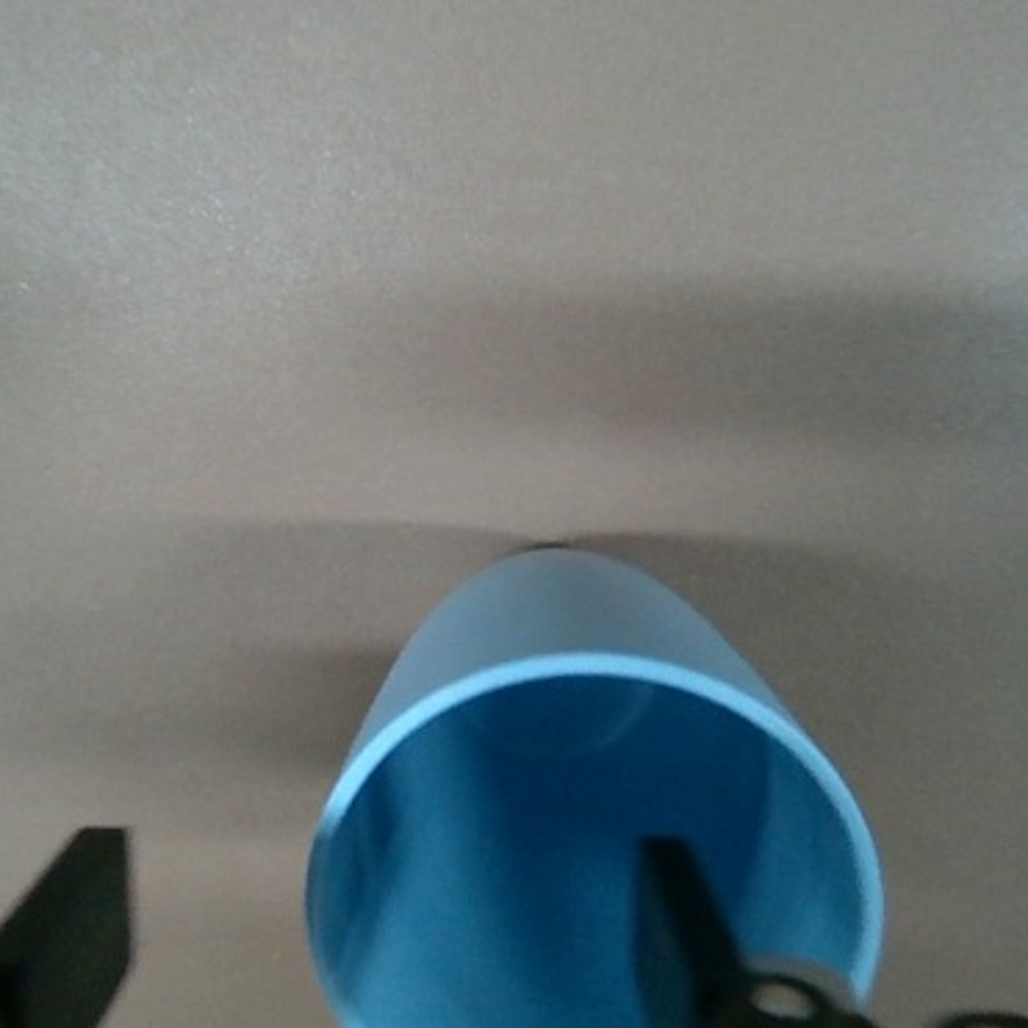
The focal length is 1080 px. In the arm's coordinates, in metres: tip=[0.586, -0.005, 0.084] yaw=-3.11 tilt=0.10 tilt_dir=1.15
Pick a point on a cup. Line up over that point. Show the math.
Cup: pixel (594, 777)
Spot straight below the gripper: (381, 913)
Gap right in the picture: about 0.040 m
Gap up in the picture: about -0.014 m, ignoring height (the point only appears above the landing spot because of the viewpoint)
Picture right, in the arm's axes = (cos(yaw), sin(yaw)) = (cos(-3.11), sin(-3.11)) = (-1.000, -0.032)
Picture up, in the arm's axes = (-sin(yaw), cos(yaw)) = (0.032, -1.000)
Move = gap right * picture right + gap up * picture up = 0.040 * (-1.000, -0.032) + (-0.014) * (0.032, -1.000) = (-0.040, 0.013) m
New position = tip + move = (0.586, -0.005) + (-0.040, 0.013) = (0.546, 0.008) m
Length of the move = sqrt((-0.040)^2 + 0.013^2) = 0.042 m
Lined up already (within 0.02 m)? 0.042 >= 0.02, so no
